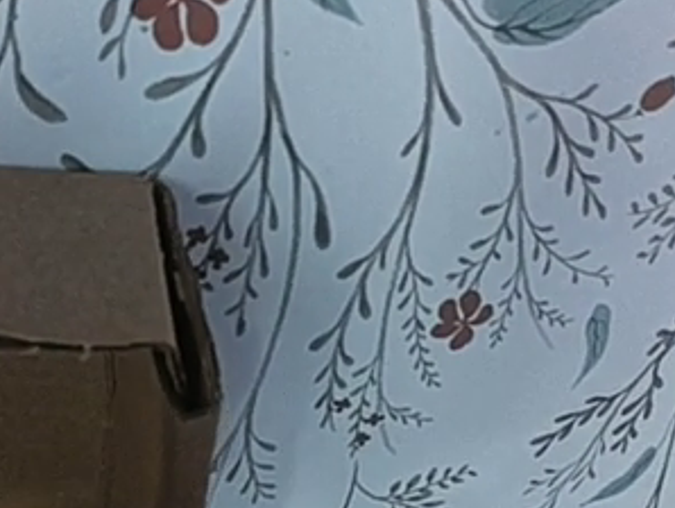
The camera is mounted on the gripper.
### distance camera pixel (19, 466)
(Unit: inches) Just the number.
6.0

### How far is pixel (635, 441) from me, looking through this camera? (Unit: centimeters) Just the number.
20.7

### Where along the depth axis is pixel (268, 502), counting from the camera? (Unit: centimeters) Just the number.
18.1

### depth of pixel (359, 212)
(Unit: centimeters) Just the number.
14.2

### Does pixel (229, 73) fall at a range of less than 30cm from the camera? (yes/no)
yes

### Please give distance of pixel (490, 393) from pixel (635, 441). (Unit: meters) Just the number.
0.060

